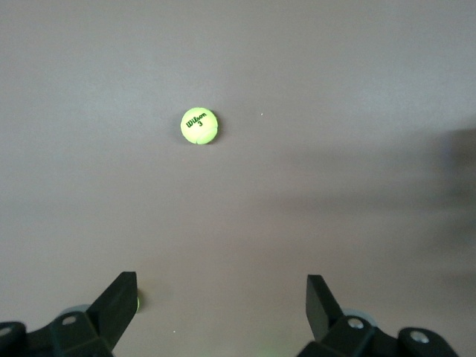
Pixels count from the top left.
Q: Give me the side offset to the ball seen at (198, 126), measured from the fingertips.
A: left 65 millimeters
Q: In this picture, how far from the camera is the ball seen at (198, 126)?
A: 522 millimeters
Q: For the tool to point directly at the ball seen at (198, 126), does it move up or down in the camera picture?
A: up
